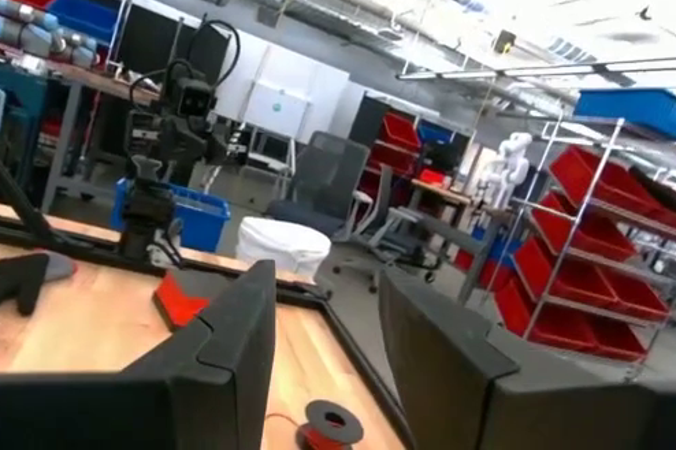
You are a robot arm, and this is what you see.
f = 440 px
> How much more forward travel do the fingers need to be level with the spool at (x=320, y=428) (centimetres)? Use a full sentence.
The approach-axis offset between the TCP and the spool at (x=320, y=428) is 25.2 centimeters.
> Teleop check: in the wrist view, should I jog up or down to line up with the spool at (x=320, y=428), and how far (centimetres)? Use a full sentence.
Relative to where the jaws point in the wrist view, the spool at (x=320, y=428) is 32.1 centimeters down.
